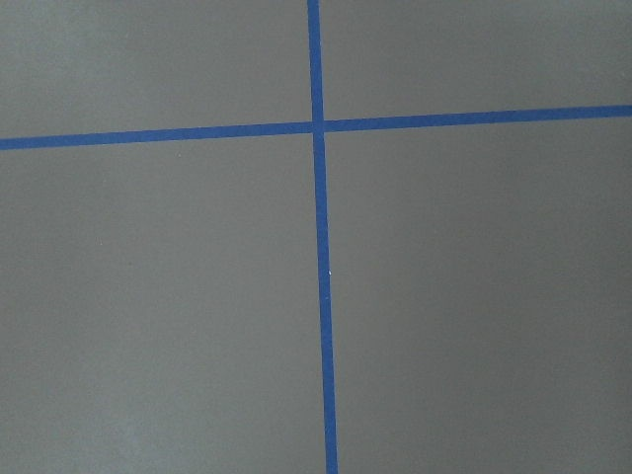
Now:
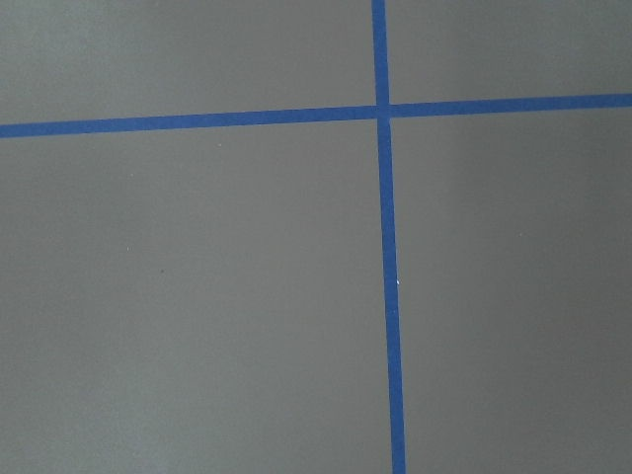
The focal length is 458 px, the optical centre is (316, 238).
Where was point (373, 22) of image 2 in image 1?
[310, 50]
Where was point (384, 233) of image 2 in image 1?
[319, 231]
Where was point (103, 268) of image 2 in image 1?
[81, 260]
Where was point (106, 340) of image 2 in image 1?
[83, 322]
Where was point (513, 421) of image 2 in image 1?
[432, 394]
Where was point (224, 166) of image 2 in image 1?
[183, 174]
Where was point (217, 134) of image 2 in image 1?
[177, 147]
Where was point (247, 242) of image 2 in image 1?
[202, 239]
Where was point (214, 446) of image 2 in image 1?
[175, 414]
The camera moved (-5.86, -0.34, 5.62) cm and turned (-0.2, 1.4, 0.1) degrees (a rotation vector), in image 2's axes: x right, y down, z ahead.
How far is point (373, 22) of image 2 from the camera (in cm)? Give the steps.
In image 1: (310, 50)
Lens distortion: small
Without the rotation = (310, 50) rotated by (0.2, -1.4, -0.1) degrees = (298, 48)
Disparity in x = 298 - 373 = -75 px
Pixels from centre = 298 - 316 = -18 px
Depth = (focal length × move right - pixels from centre × move ahead) / disparity = (458 × (-5.86) - (-18) × 5.62) / (-75) = (-2683.88 - (-101.16)) / (-75) = -2582.72 / (-75) = 34.4 cm
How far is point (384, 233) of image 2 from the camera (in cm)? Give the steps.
In image 1: (319, 231)
Lens distortion: small
Without the rotation = (319, 231) rotated by (0.2, -1.4, -0.1) degrees = (308, 229)
Disparity in x = 308 - 384 = -76 px
Pixels from centre = 308 - 316 = -8 px
Depth = (focal length × move right - pixels from centre × move ahead) / disparity = (458 × (-5.86) - (-8) × 5.62) / (-76) = (-2683.88 - (-44.96)) / (-76) = -2638.92 / (-76) = 34.7 cm
